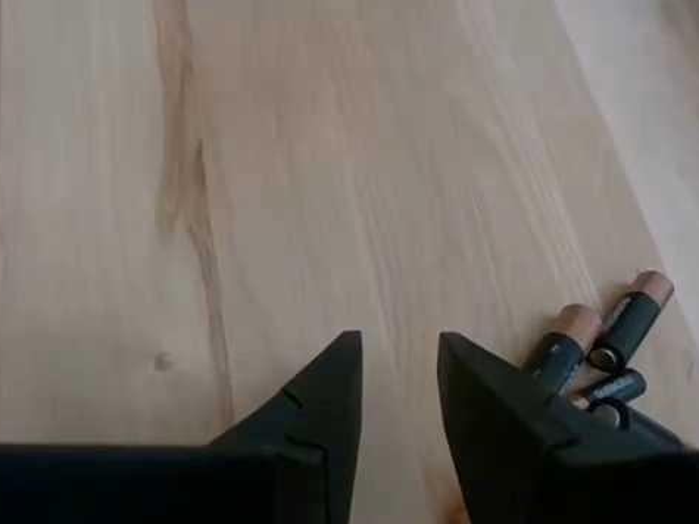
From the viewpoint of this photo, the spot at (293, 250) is 0.133 m away.
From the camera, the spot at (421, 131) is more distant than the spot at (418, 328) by 0.030 m.
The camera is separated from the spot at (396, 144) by 0.163 m.
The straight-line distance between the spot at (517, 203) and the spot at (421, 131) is 0.045 m.
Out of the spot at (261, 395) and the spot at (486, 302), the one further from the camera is the spot at (486, 302).
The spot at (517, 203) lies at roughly 0.177 m from the camera.
